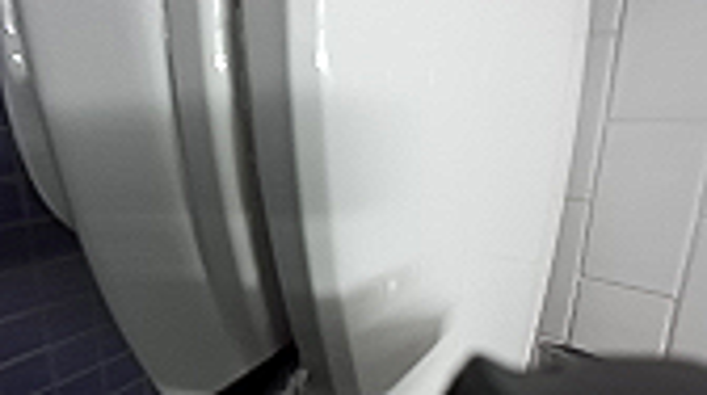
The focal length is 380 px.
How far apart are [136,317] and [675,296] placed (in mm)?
453

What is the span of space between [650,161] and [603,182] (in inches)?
1.66

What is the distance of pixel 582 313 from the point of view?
411 millimetres

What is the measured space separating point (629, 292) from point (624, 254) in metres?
0.039

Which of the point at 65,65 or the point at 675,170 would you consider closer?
the point at 65,65

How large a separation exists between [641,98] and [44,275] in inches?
26.28

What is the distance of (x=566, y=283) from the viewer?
419 mm

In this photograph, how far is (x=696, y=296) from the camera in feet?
1.147

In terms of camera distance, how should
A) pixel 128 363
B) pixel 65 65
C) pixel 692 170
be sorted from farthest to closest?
pixel 128 363, pixel 692 170, pixel 65 65

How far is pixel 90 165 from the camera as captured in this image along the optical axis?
115 millimetres

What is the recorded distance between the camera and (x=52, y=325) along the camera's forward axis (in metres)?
0.451

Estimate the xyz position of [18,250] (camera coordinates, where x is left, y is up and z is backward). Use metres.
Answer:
(0.364, -0.046, -0.415)

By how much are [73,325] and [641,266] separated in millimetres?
648

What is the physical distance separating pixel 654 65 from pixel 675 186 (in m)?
0.117

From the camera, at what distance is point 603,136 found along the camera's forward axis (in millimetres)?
384

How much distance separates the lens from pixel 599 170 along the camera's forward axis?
1.279 ft

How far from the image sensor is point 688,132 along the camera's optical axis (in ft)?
1.128

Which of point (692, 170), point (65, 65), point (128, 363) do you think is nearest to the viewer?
point (65, 65)

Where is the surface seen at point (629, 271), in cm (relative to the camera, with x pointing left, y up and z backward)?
(-28.5, -6.4, -38.1)

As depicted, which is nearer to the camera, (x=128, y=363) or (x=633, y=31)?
(x=633, y=31)

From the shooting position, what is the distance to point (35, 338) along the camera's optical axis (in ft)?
1.443

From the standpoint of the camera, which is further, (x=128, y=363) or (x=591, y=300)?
(x=128, y=363)

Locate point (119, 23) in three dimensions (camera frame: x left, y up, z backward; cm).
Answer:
(5.7, 4.6, -9.4)
